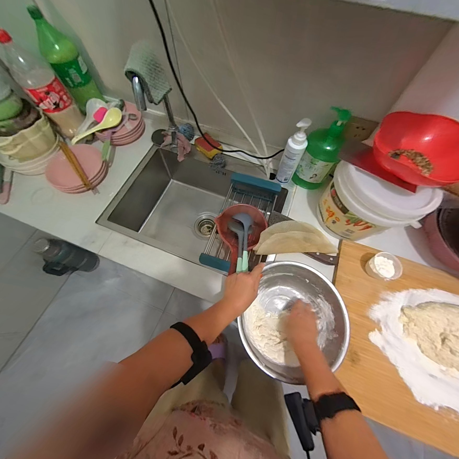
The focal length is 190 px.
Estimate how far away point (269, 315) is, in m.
0.455
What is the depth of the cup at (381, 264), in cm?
56.0
